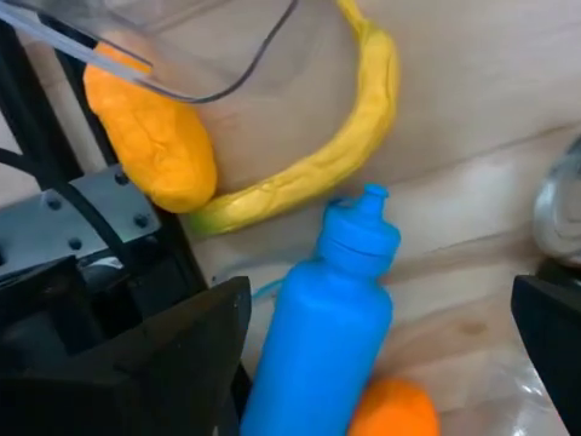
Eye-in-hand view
Horizontal side of the banana where the fingertips appear: right
To align with the gripper, the blue bottle must be shifted in the image frame to the right.
Sliding the blue bottle over to the banana would move it in the image in this vertical direction: up.
